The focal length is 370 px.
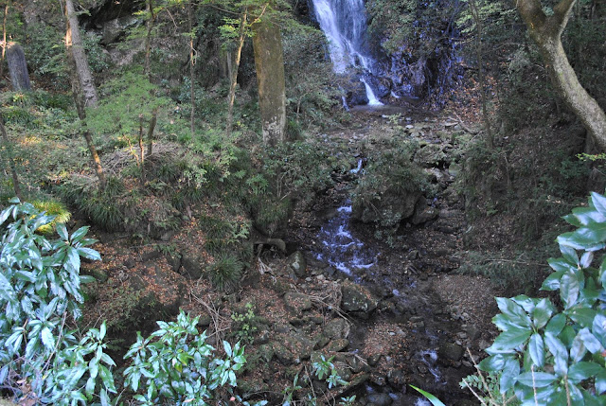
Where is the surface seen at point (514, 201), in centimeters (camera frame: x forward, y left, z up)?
(673, -390, 3)

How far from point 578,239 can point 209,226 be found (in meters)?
5.70

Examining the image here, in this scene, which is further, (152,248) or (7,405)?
(152,248)

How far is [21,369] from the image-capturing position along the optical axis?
287 centimetres

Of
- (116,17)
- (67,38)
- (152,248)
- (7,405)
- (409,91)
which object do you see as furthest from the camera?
(409,91)

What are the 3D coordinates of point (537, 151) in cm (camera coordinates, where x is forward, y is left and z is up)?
(634, -407, 89)

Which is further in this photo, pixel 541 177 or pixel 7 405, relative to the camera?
pixel 541 177

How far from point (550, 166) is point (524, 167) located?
2.79ft

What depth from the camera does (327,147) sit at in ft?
31.3

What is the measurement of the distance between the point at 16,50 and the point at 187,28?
4.40 m

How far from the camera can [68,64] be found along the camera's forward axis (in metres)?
4.33

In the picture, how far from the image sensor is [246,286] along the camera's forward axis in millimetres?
6355

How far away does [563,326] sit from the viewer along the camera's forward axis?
127 centimetres

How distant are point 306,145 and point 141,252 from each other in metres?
4.17

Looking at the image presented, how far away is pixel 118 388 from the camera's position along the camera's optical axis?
382 cm

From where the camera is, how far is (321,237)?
8695 mm

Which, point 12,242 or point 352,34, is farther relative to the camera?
point 352,34

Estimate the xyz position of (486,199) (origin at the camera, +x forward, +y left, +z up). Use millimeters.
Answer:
(7926, -3977, 82)

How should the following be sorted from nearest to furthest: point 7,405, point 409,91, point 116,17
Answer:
point 7,405 → point 116,17 → point 409,91

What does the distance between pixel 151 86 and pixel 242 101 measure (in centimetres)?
507

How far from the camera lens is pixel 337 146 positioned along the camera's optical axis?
9.86 metres

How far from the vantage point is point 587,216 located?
1.30 m

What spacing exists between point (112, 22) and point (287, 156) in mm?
7108
